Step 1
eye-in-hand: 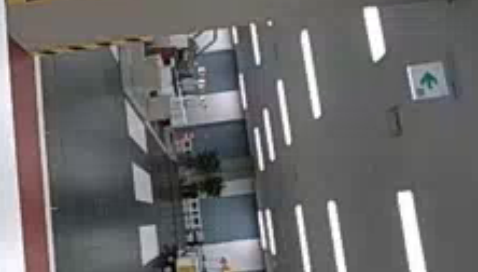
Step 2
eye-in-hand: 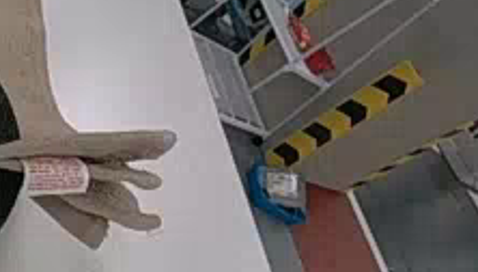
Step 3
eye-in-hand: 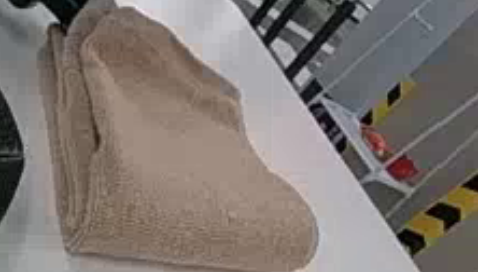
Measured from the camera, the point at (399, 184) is 2.10 m away.
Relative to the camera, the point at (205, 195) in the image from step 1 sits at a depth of 10.52 m.
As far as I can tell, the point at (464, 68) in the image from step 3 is 2.26 m from the camera.
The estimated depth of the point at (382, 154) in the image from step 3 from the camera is 2.15 m.
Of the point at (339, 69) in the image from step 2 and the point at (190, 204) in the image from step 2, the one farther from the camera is the point at (339, 69) in the image from step 2.
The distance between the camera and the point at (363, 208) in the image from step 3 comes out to 0.56 m.
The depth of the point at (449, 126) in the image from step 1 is 3.35 m.
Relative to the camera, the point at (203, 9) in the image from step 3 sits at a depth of 0.79 m.
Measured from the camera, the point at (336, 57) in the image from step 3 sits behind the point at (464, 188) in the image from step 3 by 0.73 m.
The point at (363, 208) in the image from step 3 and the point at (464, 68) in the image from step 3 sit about 1.95 m from each other.
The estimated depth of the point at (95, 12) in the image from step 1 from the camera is 2.49 m.
